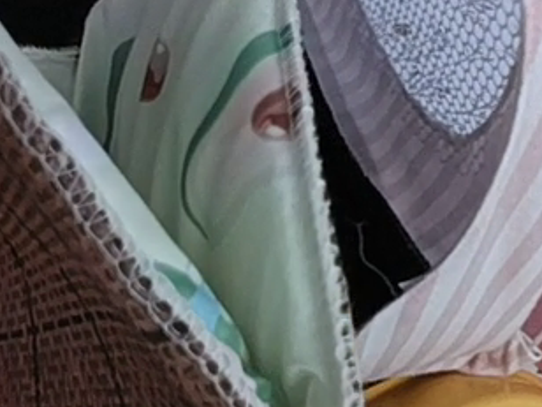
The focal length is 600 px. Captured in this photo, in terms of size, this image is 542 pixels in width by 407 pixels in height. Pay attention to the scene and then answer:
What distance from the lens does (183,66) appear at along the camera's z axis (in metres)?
0.123

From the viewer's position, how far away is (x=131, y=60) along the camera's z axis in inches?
5.85

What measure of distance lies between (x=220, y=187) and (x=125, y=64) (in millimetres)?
64

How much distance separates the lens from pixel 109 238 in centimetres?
8.0

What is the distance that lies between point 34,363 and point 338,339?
0.332 feet

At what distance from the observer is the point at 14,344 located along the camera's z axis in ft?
0.516

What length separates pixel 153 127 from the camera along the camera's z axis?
0.130 m

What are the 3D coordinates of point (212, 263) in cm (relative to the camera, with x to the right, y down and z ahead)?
(-1.0, 1.0, 10.4)

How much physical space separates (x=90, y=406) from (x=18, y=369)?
0.042 metres

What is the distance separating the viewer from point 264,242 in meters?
0.095

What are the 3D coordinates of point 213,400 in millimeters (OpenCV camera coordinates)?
(-9, 30, 87)

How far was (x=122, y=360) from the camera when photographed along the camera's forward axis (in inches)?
4.46

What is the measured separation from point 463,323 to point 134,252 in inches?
6.66

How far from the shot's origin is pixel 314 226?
0.300 ft

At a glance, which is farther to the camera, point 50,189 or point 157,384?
point 157,384

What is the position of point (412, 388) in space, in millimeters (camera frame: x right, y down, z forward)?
(68, 90, 278)

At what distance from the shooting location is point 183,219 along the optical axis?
0.112 m
